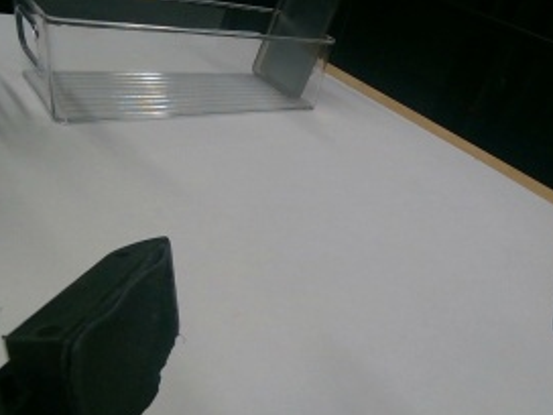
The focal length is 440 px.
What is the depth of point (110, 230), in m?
0.241
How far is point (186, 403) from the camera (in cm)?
17.5
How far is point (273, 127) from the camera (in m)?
0.411
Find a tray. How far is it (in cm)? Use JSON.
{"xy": [159, 66], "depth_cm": 34.5}
